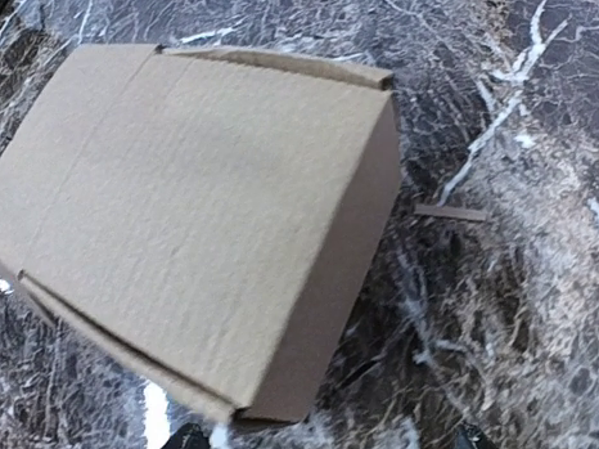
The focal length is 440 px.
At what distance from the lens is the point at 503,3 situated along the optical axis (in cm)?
22.0

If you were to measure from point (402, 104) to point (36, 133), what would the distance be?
172 millimetres

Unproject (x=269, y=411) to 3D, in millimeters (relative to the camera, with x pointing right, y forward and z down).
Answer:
(-9, 116, 52)

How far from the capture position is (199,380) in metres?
0.108

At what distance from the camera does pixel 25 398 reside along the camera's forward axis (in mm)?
190

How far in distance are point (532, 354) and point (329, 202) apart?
9.7 centimetres

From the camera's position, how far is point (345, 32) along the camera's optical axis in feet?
0.780

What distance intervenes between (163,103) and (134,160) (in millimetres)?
24

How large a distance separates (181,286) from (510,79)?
18.2 cm

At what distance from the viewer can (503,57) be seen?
20.3 centimetres

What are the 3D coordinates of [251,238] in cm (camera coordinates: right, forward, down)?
(-1.3, 12.2, 0.4)

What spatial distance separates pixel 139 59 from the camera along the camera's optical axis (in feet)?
0.552

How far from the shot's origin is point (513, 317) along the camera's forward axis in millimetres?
150

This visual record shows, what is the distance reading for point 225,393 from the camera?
0.105 meters

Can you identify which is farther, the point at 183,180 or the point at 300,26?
the point at 300,26

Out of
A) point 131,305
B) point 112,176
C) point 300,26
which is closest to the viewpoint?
point 131,305

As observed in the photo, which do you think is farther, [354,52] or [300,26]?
[300,26]

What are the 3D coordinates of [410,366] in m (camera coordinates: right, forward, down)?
(0.041, 0.153, 0.052)

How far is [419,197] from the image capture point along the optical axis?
0.595ft

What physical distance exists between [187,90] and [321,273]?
0.274 feet

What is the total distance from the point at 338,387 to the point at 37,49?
1.293ft

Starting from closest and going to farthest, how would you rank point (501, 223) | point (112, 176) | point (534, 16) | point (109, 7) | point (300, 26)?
1. point (112, 176)
2. point (501, 223)
3. point (534, 16)
4. point (300, 26)
5. point (109, 7)

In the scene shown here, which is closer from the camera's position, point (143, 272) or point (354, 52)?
point (143, 272)
